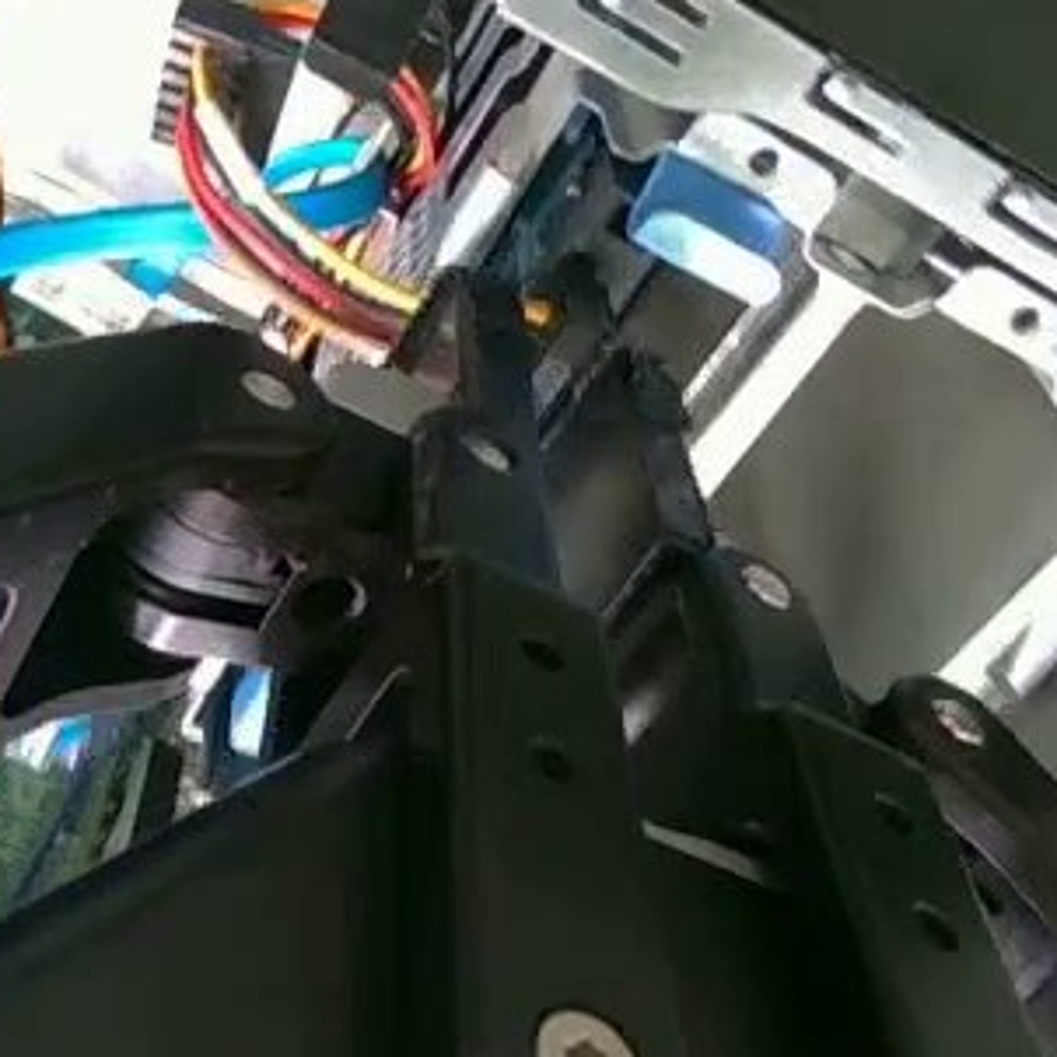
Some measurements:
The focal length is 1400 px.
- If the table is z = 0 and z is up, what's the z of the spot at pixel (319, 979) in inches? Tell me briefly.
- It's 10.1 inches up.
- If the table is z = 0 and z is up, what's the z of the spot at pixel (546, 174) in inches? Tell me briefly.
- Its height is 5.9 inches.
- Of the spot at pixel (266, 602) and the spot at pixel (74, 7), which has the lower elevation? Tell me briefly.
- It's the spot at pixel (74, 7).
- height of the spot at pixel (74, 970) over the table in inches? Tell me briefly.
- It's 10.2 inches up.
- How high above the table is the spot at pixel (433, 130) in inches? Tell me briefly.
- Its height is 3.7 inches.
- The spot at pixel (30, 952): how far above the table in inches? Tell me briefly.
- It's 10.2 inches up.
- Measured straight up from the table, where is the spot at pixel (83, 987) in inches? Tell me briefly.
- It's 10.3 inches up.
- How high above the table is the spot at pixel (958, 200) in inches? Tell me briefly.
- It's 6.8 inches up.
